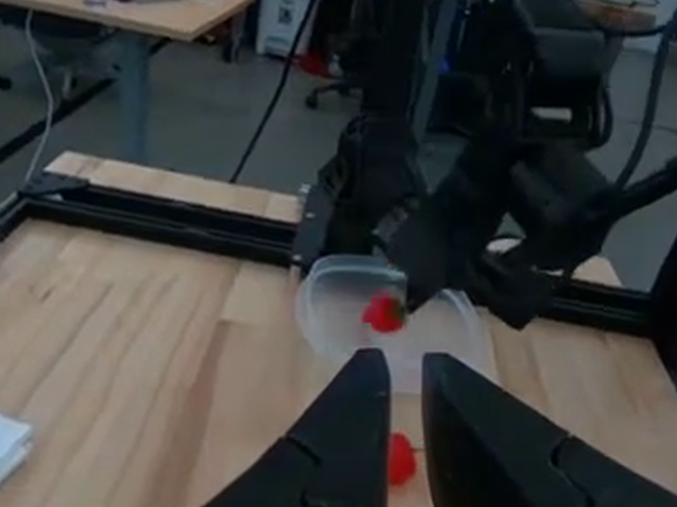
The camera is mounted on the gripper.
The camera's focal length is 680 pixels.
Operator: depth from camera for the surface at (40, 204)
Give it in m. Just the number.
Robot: 0.763
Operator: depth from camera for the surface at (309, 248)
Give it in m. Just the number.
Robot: 0.758
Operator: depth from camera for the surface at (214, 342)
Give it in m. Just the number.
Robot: 0.629
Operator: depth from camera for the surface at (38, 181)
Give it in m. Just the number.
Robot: 0.796
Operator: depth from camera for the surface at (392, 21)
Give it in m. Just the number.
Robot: 0.632
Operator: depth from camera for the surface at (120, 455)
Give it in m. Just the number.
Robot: 0.497
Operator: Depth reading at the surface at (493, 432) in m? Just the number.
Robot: 0.076
